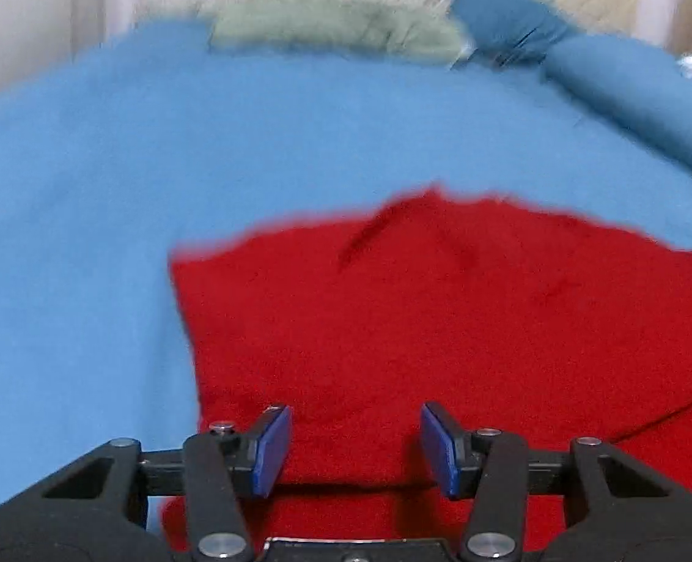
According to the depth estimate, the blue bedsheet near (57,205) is 11.3 inches from the camera.
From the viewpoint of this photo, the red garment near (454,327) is 9.1 inches away.
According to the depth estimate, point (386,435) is 6.8 inches from the camera.
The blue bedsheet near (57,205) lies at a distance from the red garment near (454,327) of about 11.4 inches.
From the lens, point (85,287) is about 8.7 inches away.
